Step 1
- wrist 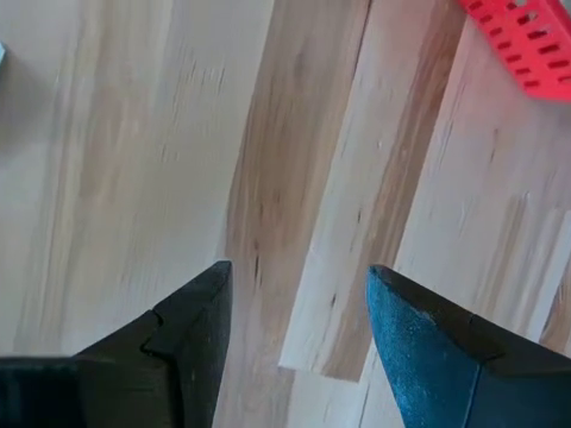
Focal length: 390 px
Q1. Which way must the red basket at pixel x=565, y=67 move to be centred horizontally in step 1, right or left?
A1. left

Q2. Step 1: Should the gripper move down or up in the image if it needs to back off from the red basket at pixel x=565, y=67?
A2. down

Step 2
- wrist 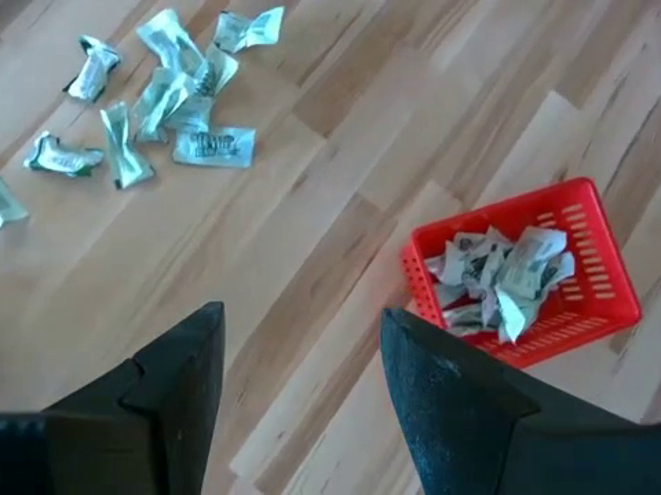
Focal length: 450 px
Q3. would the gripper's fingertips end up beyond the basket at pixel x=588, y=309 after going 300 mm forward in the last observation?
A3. yes

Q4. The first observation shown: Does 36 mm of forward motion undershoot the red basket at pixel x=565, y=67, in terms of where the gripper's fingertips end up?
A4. yes

